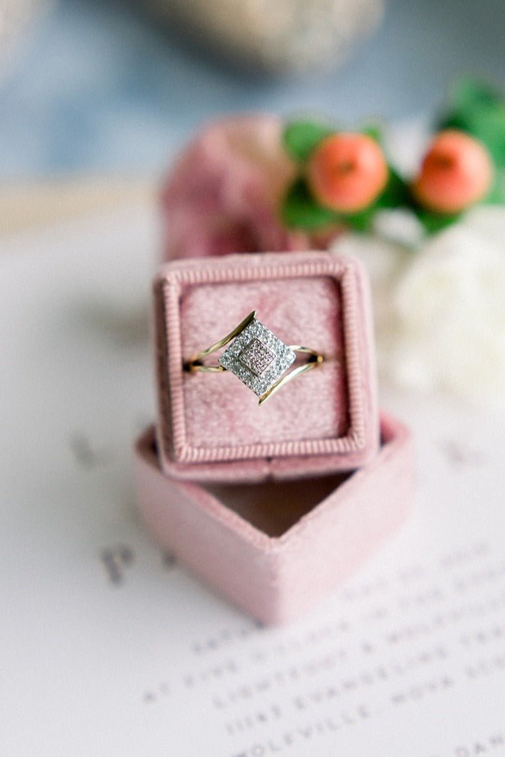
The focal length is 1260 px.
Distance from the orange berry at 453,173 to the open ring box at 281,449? Straight line: 6.0 cm.
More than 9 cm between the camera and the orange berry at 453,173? Yes
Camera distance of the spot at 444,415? It's roughly 24.2 cm from the lens.
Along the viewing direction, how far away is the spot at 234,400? Its depth is about 19.6 cm.
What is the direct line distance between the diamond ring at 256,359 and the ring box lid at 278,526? About 3.8 cm apart.
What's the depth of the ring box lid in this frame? Somewhere near 21.3 cm.
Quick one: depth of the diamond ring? 18.8 cm or so.
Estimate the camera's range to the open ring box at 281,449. Somewhere near 19.4 cm.
